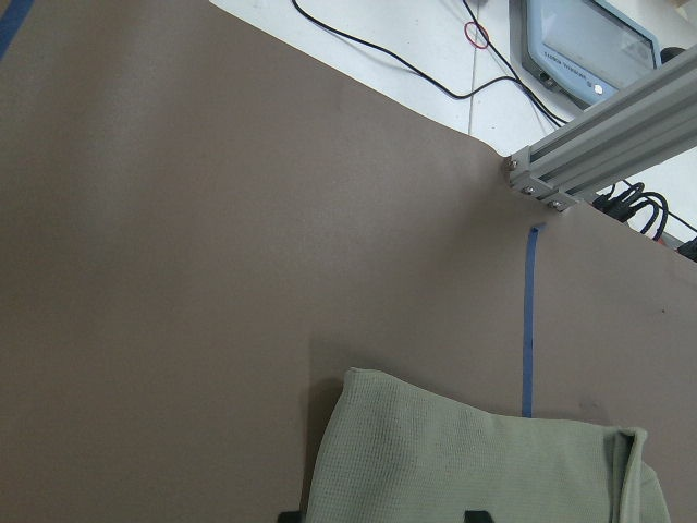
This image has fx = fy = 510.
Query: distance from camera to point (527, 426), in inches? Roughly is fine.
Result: Close to 15 in.
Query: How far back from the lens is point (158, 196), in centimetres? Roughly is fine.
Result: The camera is 29 cm from point (158, 196).
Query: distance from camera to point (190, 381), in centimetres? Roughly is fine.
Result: Somewhere near 27 cm.
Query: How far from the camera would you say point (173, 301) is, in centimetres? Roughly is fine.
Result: I'd estimate 28 cm.
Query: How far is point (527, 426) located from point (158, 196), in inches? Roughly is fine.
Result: I get 12 in.
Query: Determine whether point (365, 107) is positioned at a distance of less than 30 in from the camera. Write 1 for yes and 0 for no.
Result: 1
